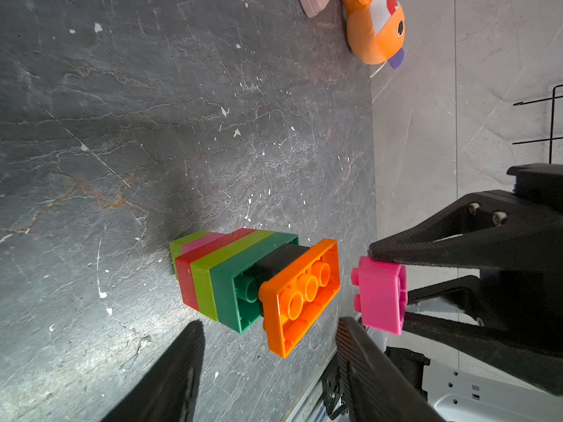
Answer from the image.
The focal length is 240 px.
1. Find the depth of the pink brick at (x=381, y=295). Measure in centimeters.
12.7cm.
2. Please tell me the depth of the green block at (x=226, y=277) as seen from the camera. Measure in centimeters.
12.0cm.
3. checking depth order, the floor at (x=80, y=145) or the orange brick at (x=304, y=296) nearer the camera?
The orange brick.
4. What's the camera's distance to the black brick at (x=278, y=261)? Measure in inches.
5.1in.
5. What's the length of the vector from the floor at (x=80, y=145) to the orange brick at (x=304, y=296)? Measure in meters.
0.165m.
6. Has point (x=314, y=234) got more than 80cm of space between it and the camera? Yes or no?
No.
